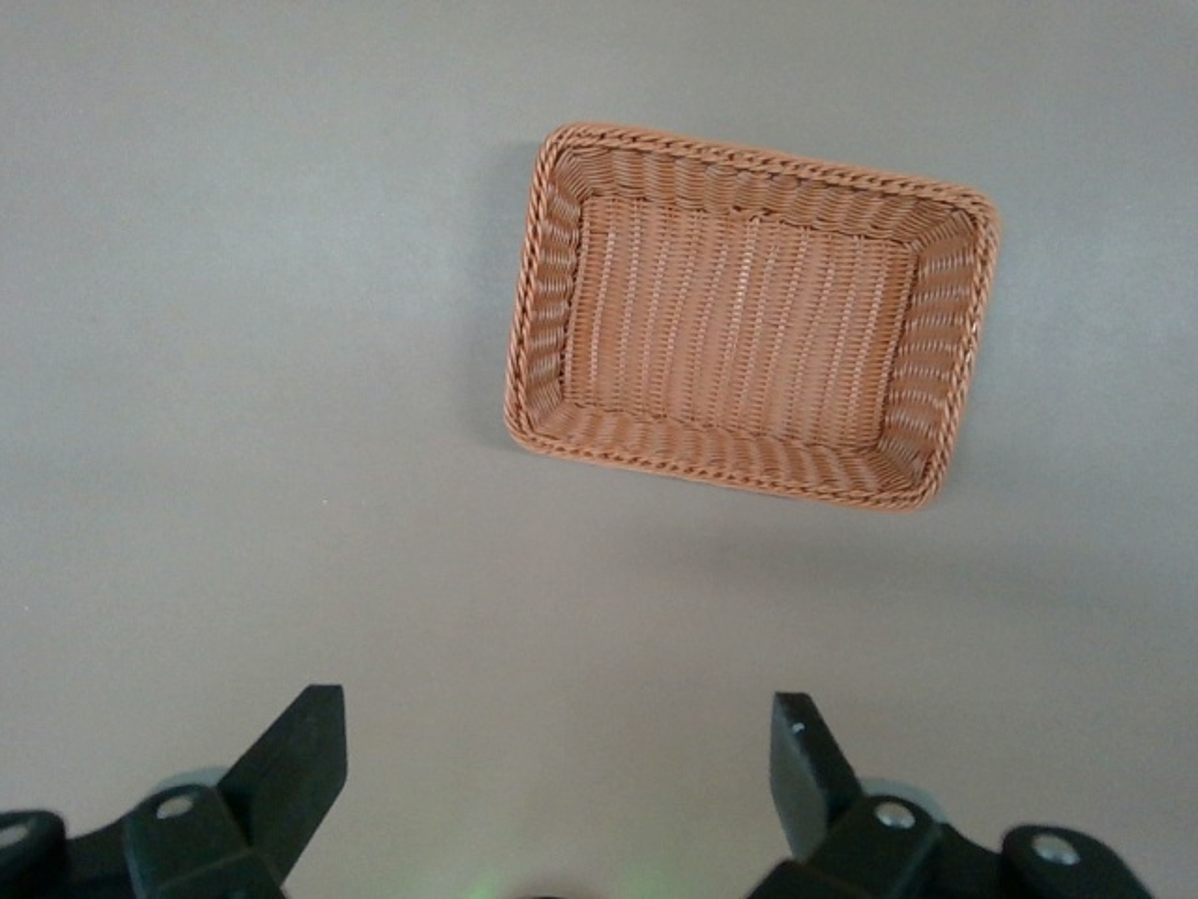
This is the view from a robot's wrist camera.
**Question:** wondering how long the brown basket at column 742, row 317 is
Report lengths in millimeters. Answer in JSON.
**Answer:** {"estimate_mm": 342}

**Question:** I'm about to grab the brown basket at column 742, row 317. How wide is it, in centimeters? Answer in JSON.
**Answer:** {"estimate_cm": 24.4}

